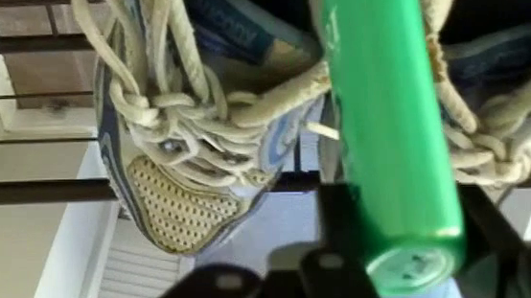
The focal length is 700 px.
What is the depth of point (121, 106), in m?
0.25
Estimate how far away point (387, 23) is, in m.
0.17
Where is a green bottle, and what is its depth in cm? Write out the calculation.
Location: (396, 103)
Opposite edges: (338, 117), (436, 97)
Size in pixels = √((436 - 338)² + (117 - 97)²) = 100 px
Physical size ≈ 2.3 cm
Distance = focal length × physical size / size in pixels = 700 × 2.3 / 100 = 16.1 cm
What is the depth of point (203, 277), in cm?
11.9
